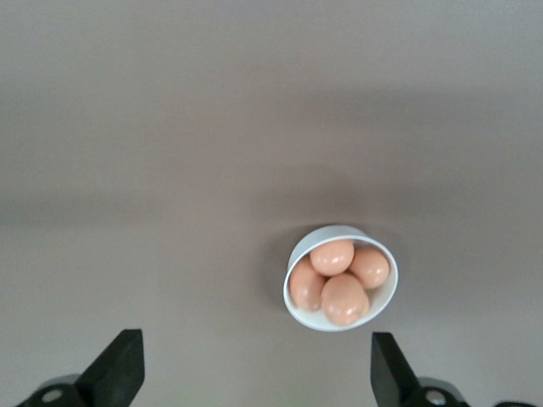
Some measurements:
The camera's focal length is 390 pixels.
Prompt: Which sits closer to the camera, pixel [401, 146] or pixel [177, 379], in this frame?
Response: Pixel [401, 146]

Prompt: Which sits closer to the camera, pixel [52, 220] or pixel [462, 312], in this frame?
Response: Pixel [52, 220]

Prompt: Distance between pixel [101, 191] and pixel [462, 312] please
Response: 44.1 centimetres

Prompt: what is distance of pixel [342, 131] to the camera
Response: 36.8 centimetres

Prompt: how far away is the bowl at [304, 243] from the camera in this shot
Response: 39.6 centimetres

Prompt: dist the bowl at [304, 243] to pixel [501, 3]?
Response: 28.3 centimetres

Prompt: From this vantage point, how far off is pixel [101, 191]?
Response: 37.3 centimetres

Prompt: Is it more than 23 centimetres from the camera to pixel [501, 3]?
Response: Yes

